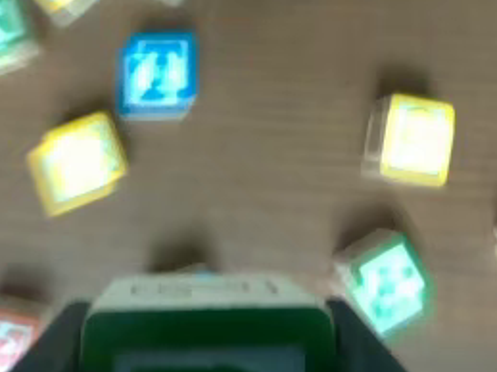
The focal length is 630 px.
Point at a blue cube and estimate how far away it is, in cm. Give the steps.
Pixel: (160, 81)
Edges: (159, 33), (159, 117)
Size in pixels = 117 - 33 = 84 px
True size ≈ 3.8 cm
Depth = focal length × true size / size in pixels = 630 × 3.8 / 84 = 28.5 cm
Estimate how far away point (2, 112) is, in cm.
30.7
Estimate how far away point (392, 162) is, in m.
0.28
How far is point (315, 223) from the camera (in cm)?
30.7
